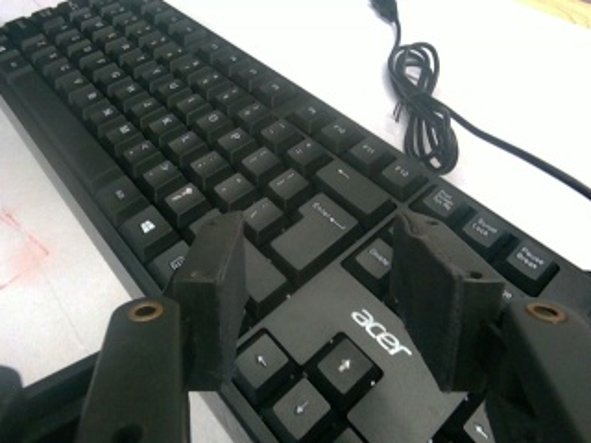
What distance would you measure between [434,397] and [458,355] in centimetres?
6.0

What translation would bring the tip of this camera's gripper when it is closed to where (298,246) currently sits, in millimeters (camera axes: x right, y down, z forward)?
(-5, 3, 41)

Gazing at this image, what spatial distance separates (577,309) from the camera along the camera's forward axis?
0.142 metres

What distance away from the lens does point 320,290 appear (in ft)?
0.483

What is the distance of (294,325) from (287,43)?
0.219 meters

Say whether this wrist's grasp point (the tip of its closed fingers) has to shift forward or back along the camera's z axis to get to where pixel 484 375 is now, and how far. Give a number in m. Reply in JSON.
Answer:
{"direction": "back", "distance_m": 0.036}

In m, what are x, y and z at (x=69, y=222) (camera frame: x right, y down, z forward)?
(-0.107, 0.000, 0.185)

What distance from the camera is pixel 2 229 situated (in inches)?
7.17

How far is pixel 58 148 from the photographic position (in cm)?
19.4

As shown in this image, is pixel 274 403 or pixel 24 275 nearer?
pixel 274 403

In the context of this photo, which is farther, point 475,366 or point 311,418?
point 311,418

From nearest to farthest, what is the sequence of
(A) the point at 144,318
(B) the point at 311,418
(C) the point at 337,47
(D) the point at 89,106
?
(A) the point at 144,318 → (B) the point at 311,418 → (D) the point at 89,106 → (C) the point at 337,47

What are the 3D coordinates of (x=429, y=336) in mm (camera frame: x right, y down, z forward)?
(28, 24, 83)

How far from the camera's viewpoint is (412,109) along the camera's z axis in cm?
22.9

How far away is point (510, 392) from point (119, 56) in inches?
9.99

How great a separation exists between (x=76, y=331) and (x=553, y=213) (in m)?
0.218

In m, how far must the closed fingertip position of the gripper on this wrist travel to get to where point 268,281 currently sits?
0.039

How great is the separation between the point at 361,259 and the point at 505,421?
85 millimetres

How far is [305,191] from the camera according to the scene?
17.1 cm

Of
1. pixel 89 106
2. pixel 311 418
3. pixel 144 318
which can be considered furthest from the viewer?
pixel 89 106

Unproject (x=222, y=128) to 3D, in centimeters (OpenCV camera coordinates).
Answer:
(-3.6, -4.6, 19.6)

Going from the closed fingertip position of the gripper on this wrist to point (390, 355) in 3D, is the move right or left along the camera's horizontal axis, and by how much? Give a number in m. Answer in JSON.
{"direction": "right", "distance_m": 0.026}

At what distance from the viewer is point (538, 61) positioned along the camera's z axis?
28.0cm

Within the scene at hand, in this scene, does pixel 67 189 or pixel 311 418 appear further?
pixel 67 189

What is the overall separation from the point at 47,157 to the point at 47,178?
1.4cm

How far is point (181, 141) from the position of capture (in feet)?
0.620

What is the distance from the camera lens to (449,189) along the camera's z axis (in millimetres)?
173
